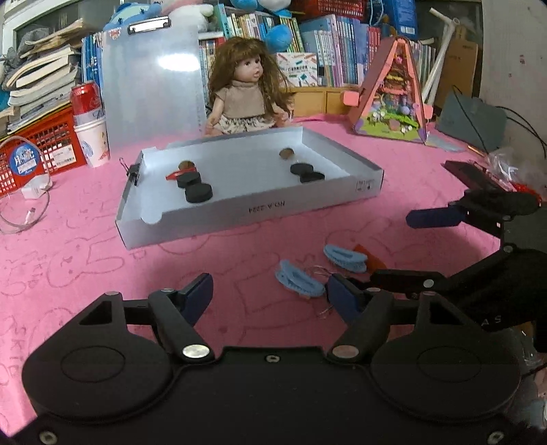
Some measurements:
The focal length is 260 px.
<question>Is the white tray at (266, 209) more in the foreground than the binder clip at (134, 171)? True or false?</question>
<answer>True</answer>
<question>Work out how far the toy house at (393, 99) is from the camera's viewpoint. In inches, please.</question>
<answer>About 19.5in from the camera.</answer>
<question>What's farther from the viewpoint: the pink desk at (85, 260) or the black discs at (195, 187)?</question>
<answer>It's the black discs.</answer>
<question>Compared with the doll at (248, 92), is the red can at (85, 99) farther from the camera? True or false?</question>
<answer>False</answer>
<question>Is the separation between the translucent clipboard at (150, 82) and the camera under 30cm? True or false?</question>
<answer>False</answer>
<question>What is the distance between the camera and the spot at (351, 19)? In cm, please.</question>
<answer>Its depth is about 58.4cm.</answer>
